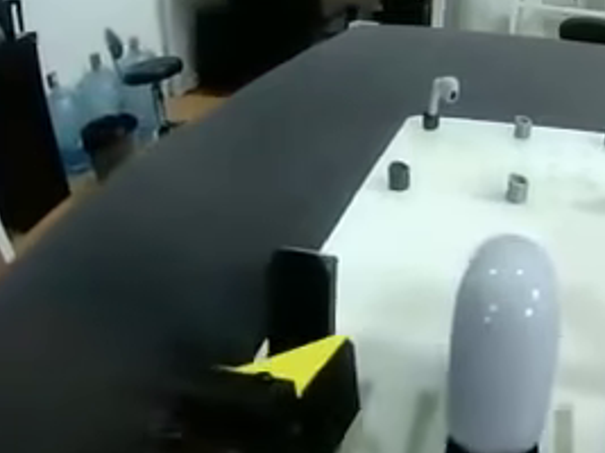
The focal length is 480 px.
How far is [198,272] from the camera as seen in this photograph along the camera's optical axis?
0.213 meters

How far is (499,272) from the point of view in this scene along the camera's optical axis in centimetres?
9.2

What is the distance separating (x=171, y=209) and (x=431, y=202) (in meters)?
0.144

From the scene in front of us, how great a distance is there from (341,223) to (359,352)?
0.256 ft

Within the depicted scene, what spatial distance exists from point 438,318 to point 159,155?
0.785ft

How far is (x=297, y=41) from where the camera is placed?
72.12 inches

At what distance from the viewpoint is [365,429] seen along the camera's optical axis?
0.129m

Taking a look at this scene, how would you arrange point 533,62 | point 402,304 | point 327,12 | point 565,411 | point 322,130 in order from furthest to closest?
point 327,12, point 533,62, point 322,130, point 402,304, point 565,411

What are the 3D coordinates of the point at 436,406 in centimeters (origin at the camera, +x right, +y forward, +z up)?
(3.5, 13.0, -5.4)

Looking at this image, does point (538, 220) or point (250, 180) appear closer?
point (538, 220)

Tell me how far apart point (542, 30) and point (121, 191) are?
2158 millimetres

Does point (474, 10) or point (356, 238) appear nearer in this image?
point (356, 238)

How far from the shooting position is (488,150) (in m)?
0.263

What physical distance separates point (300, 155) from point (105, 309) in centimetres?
15.7

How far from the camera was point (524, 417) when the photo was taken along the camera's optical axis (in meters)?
0.086

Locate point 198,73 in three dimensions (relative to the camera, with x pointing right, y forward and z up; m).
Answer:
(-0.734, 2.983, 0.939)

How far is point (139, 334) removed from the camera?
18.4 centimetres

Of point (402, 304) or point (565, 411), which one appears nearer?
point (565, 411)

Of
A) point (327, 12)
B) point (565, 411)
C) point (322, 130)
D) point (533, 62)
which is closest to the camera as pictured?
point (565, 411)

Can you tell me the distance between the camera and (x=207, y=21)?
2.830 m

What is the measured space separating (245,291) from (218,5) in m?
2.943

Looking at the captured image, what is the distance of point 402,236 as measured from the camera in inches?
8.03

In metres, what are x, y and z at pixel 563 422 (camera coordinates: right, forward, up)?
(0.068, 0.114, -0.059)
